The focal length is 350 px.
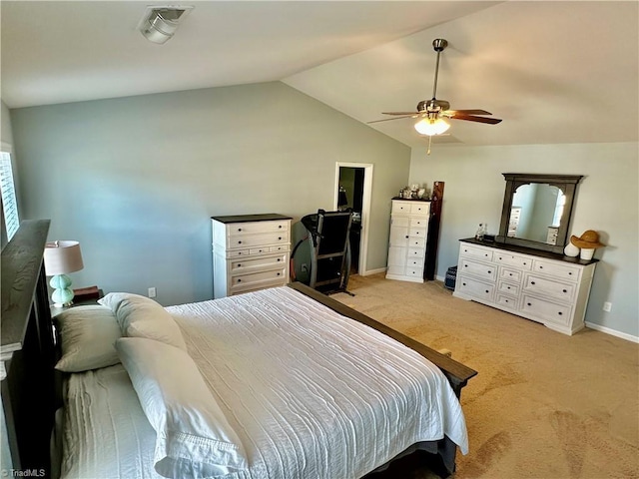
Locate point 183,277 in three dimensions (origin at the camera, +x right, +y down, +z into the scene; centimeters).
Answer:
(-166, 47, 424)

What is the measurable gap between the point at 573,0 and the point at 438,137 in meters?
3.14

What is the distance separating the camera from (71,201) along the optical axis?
3395 mm

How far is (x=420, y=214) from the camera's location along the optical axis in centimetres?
553

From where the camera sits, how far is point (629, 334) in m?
3.97

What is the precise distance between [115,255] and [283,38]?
2832 mm

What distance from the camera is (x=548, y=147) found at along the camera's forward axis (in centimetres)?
445

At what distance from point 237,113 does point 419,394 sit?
372cm

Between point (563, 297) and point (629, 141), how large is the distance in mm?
1854

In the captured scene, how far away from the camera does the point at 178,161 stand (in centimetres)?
395

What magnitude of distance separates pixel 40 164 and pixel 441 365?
3.76m

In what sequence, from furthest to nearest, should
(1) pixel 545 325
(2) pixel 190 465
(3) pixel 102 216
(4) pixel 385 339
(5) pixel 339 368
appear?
(1) pixel 545 325
(3) pixel 102 216
(4) pixel 385 339
(5) pixel 339 368
(2) pixel 190 465

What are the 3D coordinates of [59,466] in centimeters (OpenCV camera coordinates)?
(-93, 81, 125)

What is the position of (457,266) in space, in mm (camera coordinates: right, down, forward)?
(2055, 408, 5180)

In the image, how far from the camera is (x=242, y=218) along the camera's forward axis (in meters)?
4.34

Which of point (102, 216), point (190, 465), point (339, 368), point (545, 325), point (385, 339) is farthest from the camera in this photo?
point (545, 325)

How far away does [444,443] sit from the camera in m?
2.02

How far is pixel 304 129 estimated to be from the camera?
4.88 m

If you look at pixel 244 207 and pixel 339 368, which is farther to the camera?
pixel 244 207

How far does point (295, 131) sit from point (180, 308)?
304 centimetres

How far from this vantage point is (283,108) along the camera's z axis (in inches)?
182

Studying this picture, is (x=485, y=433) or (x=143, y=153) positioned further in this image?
(x=143, y=153)
